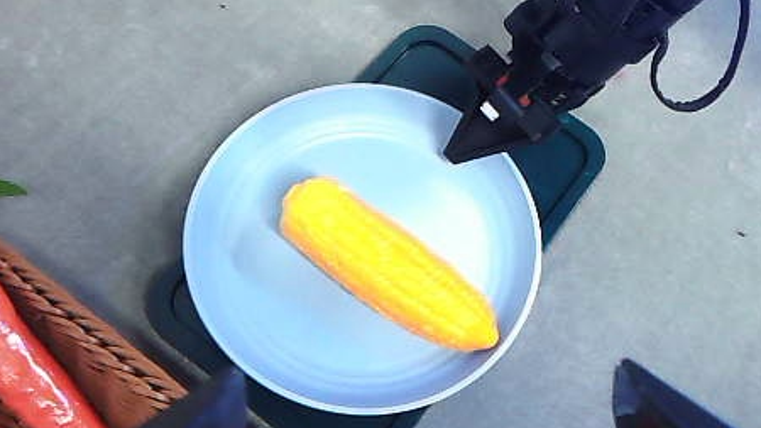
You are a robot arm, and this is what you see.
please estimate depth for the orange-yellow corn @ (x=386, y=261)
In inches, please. 16.1 in
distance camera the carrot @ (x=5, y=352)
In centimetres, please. 35.8 cm
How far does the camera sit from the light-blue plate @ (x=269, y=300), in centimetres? 44.2 cm
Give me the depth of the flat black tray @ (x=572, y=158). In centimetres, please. 50.1 cm
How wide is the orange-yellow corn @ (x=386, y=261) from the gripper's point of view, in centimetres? 4.5 cm
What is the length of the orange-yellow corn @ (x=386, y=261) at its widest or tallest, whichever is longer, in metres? 0.139 m
